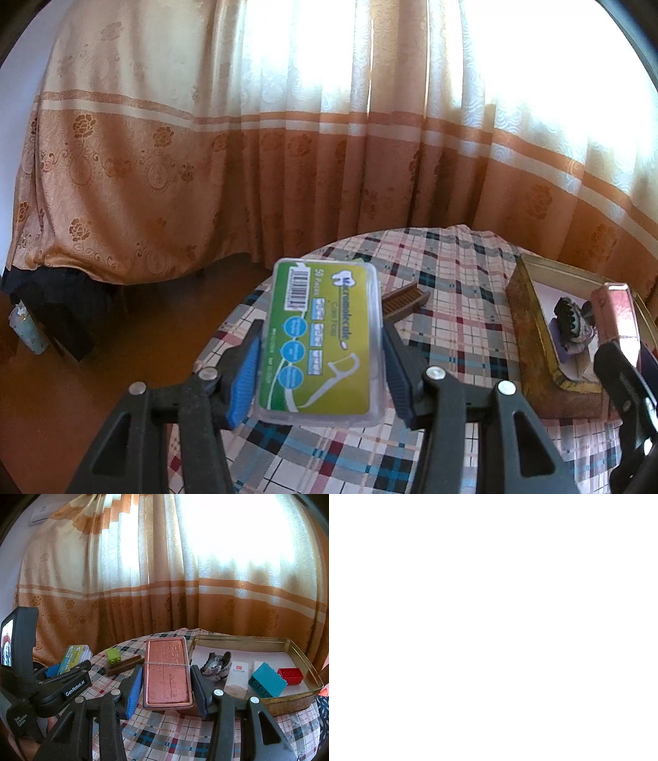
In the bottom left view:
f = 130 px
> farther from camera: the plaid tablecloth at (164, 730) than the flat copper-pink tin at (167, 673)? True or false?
True.
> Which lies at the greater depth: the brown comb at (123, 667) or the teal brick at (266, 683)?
The brown comb.
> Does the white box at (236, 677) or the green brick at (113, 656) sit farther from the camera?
The green brick.
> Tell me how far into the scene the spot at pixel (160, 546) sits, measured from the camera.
Around 20.0 inches.
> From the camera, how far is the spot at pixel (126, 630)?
Around 38.1 inches.
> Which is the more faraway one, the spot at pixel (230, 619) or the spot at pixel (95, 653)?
The spot at pixel (95, 653).
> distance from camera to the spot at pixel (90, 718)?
Around 2.5 inches.
